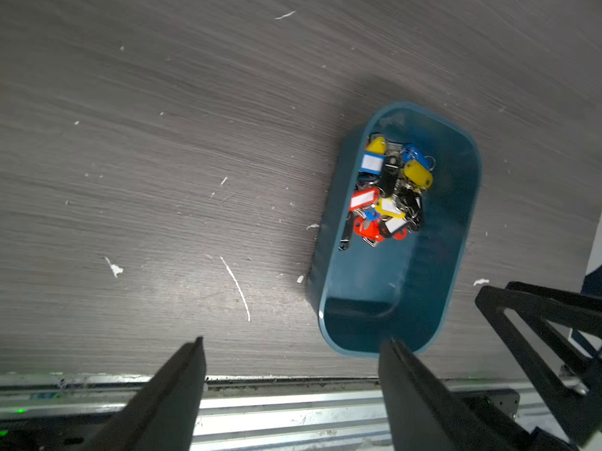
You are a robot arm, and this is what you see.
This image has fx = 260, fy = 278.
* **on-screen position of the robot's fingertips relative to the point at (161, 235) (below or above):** below
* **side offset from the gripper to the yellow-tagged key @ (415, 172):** right by 16.6 cm
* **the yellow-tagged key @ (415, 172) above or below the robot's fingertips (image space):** above
